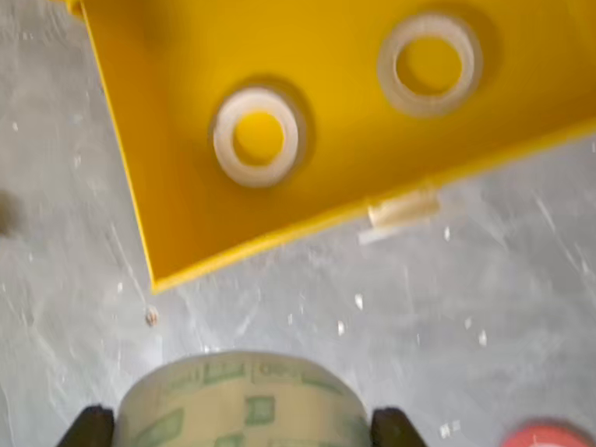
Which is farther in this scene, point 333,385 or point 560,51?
point 560,51

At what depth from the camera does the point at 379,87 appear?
0.228 meters

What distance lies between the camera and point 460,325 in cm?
30.1

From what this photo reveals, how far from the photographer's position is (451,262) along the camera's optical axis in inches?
11.87

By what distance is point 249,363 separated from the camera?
0.275ft

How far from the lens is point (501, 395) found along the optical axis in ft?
0.979

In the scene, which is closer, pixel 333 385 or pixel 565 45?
pixel 333 385

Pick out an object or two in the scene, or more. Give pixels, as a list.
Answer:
- clear tape roll (238, 441)

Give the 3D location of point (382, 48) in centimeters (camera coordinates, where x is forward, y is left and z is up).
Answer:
(22.1, -3.5, 7.0)

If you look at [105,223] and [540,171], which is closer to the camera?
[540,171]

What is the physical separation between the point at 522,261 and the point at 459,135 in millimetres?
100

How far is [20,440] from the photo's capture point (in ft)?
1.169

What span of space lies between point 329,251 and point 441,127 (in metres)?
0.112

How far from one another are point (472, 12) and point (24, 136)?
0.994ft

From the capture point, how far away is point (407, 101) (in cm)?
22.0

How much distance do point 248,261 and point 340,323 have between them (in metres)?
0.061

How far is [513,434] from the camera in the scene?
29.8 centimetres

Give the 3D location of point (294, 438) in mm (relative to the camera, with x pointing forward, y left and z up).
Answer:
(77, 1, -27)
